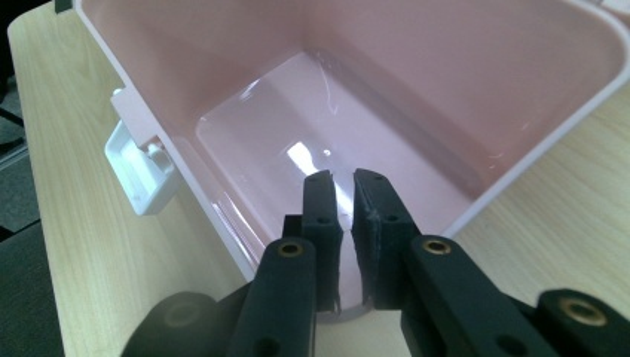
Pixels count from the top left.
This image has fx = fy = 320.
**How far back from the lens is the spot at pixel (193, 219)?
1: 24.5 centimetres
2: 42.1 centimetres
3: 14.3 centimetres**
1

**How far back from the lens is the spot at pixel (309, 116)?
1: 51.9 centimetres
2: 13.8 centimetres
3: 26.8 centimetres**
3

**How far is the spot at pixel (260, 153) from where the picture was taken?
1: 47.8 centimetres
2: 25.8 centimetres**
2

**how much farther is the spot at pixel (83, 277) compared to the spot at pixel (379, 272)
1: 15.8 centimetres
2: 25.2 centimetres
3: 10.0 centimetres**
1

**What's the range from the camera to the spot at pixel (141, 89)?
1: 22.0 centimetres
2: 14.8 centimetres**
1

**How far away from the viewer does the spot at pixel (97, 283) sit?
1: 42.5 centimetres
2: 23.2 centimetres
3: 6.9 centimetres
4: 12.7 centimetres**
2

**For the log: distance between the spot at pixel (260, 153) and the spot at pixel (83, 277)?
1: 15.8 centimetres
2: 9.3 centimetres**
1

